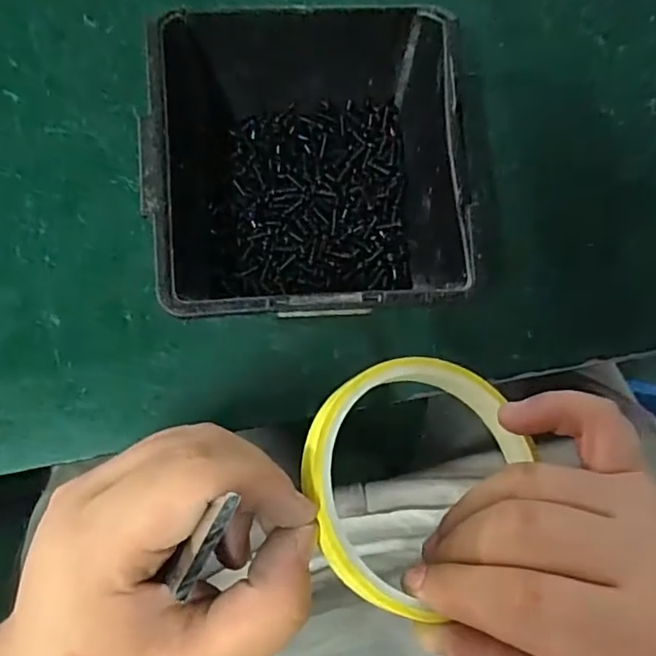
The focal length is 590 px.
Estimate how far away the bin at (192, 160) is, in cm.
24.7
